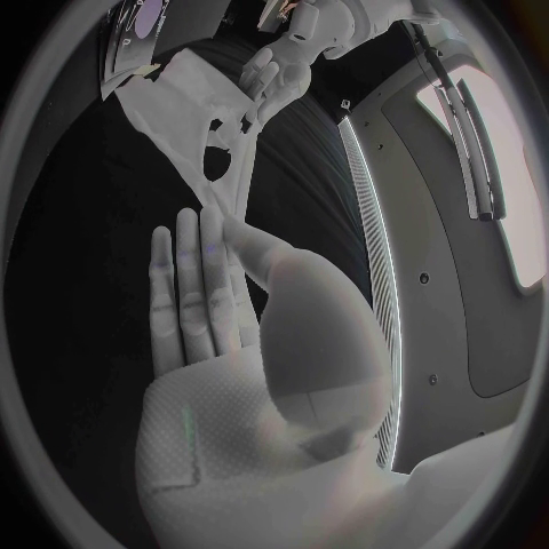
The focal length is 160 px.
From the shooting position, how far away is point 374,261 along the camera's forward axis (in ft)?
4.20

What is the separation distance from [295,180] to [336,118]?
2.20 m

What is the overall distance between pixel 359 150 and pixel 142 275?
2383mm

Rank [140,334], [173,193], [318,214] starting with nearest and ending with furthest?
[140,334] < [173,193] < [318,214]

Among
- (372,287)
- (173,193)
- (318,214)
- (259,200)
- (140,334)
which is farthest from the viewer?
(372,287)

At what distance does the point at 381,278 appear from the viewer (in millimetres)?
1193

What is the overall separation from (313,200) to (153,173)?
0.87 m

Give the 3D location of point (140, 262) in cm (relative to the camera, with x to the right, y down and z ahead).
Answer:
(-35.7, -2.4, 33.5)

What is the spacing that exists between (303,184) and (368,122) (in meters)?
1.81

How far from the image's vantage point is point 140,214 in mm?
349

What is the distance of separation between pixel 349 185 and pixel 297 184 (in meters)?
0.98

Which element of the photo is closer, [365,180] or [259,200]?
[259,200]

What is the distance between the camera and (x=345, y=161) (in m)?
1.63

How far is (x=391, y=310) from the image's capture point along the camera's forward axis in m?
1.06

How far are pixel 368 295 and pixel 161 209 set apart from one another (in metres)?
1.51

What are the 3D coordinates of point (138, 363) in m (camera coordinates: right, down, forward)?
(-0.338, 0.185, 0.286)

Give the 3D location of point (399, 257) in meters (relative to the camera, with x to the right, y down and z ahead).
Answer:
(1.141, -0.110, 1.077)

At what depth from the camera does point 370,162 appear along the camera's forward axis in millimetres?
1468

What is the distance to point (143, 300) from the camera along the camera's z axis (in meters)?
0.33

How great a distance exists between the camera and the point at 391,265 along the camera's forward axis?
3.726 feet

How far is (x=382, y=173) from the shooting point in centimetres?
131.1

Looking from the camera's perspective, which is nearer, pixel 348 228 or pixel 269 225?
pixel 269 225

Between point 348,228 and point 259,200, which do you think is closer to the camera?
point 259,200
